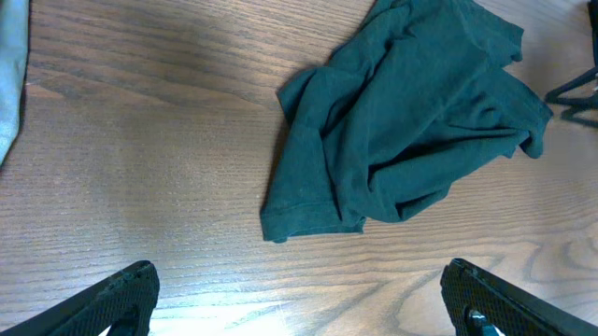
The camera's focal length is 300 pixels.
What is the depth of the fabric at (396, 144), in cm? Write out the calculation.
Actual span ~ 21.4 cm
Opposite edges: (357, 34), (420, 210)
Apparent span = sqrt((420 - 357)**2 + (210 - 34)**2) = 187 px
Distance from the camera = focal length * actual span / apparent span = 300 * 21.4 / 187 = 34.3 cm
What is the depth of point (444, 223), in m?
0.366
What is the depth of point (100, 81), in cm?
24.1
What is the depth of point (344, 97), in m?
0.329
